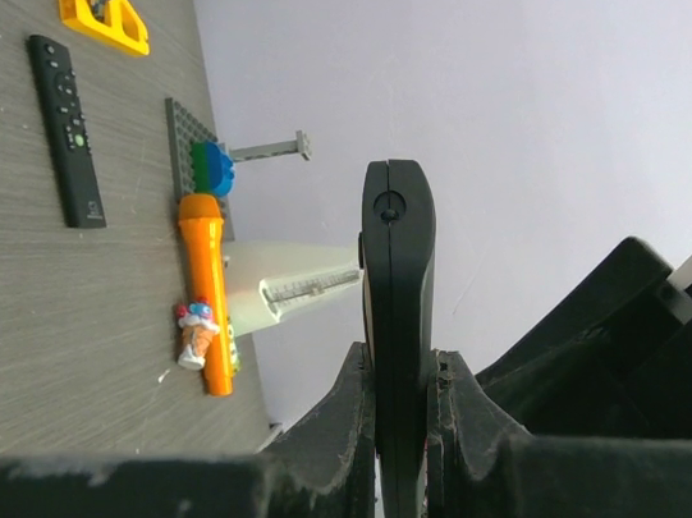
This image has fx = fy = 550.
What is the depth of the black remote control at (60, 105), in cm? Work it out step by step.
Real size ≈ 15.4 cm
Edge pixels: (46, 37), (87, 228)
Size in pixels = √((87 − 46)² + (228 − 37)²) = 195 px
Distance from the camera = focal length × real size / size in pixels = 550 × 15.4 / 195 = 43.4 cm
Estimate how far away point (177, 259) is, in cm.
62.6
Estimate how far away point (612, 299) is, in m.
0.22
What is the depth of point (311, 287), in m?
0.73
